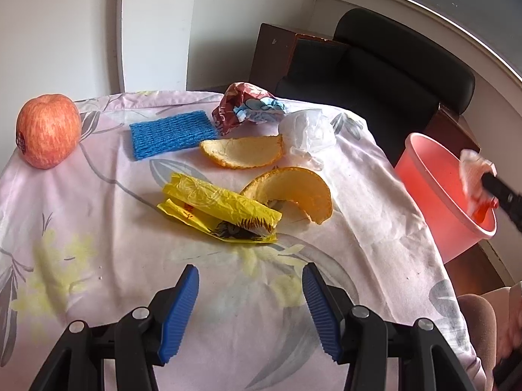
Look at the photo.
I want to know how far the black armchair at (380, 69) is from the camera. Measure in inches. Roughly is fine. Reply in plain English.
Around 33 inches.
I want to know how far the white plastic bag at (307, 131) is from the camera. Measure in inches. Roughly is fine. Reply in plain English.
Around 8 inches.
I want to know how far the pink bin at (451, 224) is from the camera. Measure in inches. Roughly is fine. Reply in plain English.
Around 9 inches.
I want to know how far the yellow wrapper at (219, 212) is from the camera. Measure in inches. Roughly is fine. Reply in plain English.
Around 6 inches.
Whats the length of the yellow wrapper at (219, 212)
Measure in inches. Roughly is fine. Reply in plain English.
Somewhere around 4 inches.
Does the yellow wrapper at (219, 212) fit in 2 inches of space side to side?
Yep
